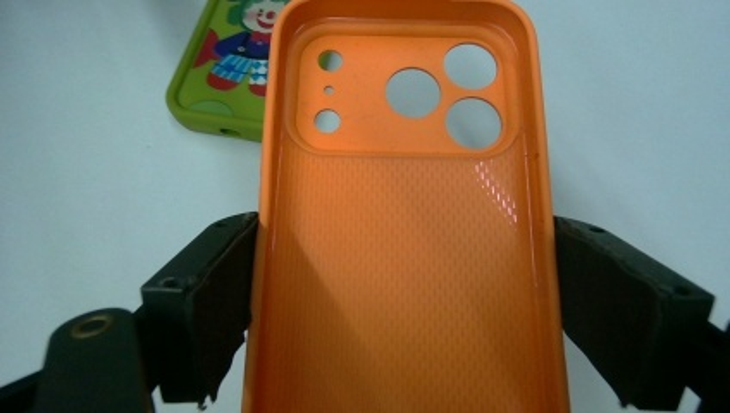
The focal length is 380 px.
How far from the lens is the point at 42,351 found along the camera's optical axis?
0.540ft

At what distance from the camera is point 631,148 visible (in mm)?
184

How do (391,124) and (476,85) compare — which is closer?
(391,124)

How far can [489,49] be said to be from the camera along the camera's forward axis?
0.329ft

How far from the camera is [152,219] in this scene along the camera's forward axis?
182 mm

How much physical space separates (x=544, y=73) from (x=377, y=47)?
5.51 inches

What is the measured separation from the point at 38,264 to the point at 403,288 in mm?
189

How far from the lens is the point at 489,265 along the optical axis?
0.087 m

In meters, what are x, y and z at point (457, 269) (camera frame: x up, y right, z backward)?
(-0.015, 0.021, -0.087)

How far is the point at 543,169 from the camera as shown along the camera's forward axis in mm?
87

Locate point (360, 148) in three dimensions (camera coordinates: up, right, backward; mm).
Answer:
(15, -1, -95)

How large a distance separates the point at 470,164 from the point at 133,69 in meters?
0.211

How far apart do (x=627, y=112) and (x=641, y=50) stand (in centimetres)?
4.2

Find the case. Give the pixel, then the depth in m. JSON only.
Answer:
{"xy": [405, 250], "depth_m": 0.088}

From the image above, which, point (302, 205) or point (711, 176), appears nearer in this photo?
point (302, 205)

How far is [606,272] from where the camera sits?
0.223 ft

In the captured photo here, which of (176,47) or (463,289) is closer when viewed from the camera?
(463,289)

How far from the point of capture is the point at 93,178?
0.192 m
